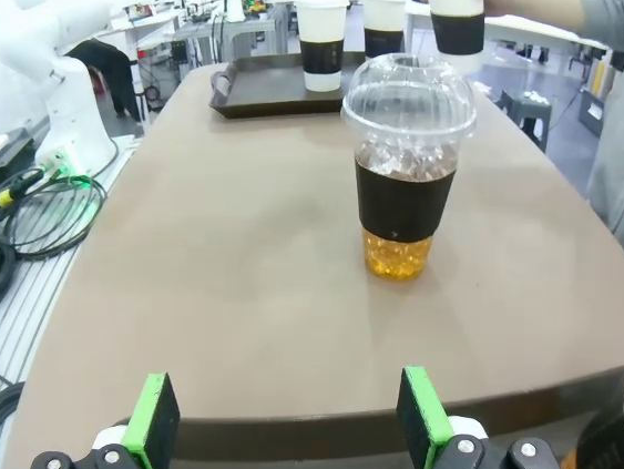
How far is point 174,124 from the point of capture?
0.614 m

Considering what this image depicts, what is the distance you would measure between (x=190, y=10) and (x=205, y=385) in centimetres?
271.1

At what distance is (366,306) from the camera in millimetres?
314

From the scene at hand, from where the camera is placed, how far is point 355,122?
0.813ft

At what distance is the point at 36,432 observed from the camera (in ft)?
0.732

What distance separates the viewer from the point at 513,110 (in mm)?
2029

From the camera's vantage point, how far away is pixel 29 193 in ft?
2.185

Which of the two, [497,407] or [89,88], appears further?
[89,88]

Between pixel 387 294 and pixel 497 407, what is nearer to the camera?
pixel 497 407

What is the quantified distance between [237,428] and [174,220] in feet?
0.857

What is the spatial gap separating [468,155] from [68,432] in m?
0.532

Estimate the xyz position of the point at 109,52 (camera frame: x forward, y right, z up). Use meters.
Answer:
(2.295, -1.380, 1.242)

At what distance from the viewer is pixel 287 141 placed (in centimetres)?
54.0

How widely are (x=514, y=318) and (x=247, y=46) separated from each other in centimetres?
259.5

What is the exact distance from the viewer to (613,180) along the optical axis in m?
0.399

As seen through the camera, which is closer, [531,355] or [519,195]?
[531,355]

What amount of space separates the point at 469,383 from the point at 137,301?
0.909 feet

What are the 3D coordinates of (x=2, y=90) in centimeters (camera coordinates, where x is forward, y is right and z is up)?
(241.9, -252.3, 120.3)

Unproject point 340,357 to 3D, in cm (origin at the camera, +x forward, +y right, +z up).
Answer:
(27.8, 2.0, -8.8)

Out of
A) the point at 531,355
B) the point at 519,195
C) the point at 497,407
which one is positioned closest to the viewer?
the point at 497,407

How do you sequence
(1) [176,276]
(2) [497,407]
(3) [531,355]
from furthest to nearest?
(1) [176,276]
(3) [531,355]
(2) [497,407]

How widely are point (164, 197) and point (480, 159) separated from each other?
1.311 feet

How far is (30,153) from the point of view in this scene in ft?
2.793
